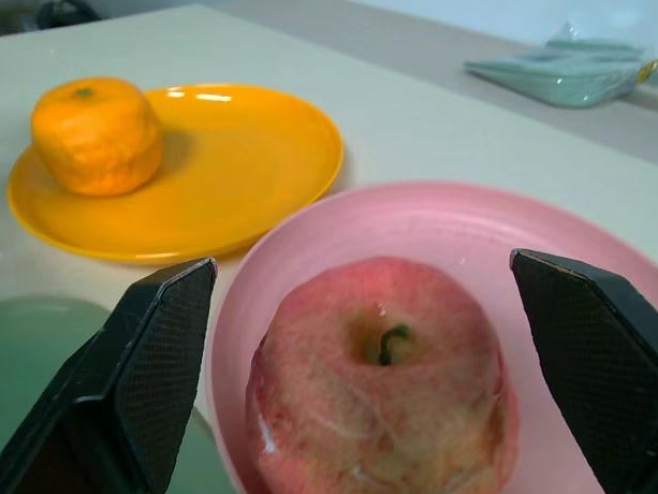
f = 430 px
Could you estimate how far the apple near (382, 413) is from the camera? Approx. 97 mm
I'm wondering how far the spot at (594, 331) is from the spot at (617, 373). Approx. 8 mm
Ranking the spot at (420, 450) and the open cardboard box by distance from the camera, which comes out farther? Can't see any open cardboard box
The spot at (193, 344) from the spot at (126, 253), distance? Approx. 127 mm
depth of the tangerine Approx. 217 mm
